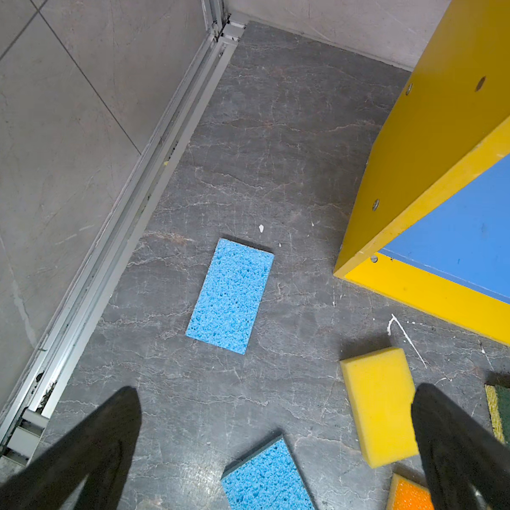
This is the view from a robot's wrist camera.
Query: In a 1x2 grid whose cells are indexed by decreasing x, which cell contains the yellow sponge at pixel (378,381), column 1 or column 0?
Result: column 0
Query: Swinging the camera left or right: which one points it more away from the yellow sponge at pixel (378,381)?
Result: left
